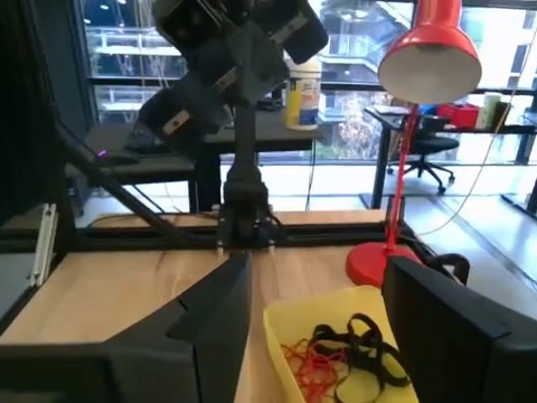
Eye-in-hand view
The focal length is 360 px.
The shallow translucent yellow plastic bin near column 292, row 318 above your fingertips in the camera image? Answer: No
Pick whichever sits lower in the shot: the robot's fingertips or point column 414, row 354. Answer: Point column 414, row 354
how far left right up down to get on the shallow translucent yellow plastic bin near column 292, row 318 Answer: Left 0.6 centimeters, down 28.2 centimeters
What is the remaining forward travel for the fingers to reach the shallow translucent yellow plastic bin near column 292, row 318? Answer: About 33.3 centimeters
